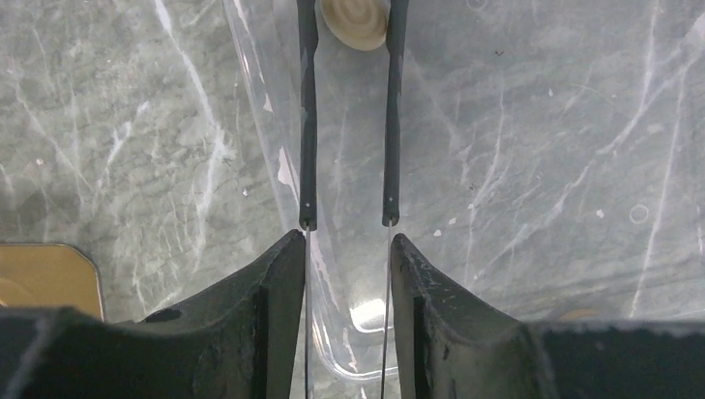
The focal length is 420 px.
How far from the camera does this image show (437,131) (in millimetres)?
225

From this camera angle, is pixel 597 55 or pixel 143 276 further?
pixel 143 276

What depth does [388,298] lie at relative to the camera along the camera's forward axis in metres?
0.247

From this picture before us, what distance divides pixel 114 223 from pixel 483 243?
211 millimetres

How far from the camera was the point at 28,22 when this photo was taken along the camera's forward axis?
0.218 m

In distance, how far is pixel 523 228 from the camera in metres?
0.236

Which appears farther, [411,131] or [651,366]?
[411,131]

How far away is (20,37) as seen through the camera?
0.220 metres

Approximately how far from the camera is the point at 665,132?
0.727ft

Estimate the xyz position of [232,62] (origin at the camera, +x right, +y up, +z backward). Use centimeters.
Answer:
(-6.3, 7.2, -22.0)

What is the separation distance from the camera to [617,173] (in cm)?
22.7

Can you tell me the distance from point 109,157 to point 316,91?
0.121 metres

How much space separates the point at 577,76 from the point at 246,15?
17.8 centimetres

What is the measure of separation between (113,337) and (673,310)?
30.2 centimetres

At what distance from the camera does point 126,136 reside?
0.755 ft

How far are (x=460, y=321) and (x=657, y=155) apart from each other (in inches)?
8.60

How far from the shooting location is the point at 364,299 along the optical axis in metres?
0.248

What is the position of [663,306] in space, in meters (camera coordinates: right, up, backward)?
(0.187, -0.065, -0.244)

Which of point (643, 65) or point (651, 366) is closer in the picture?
point (651, 366)

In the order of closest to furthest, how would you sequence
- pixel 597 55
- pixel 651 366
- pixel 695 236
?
pixel 651 366 → pixel 597 55 → pixel 695 236

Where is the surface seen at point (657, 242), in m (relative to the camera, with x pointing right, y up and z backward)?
(0.177, -0.025, -0.235)

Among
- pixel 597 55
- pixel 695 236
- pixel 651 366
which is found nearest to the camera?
pixel 651 366

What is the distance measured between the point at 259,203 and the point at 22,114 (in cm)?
13.6
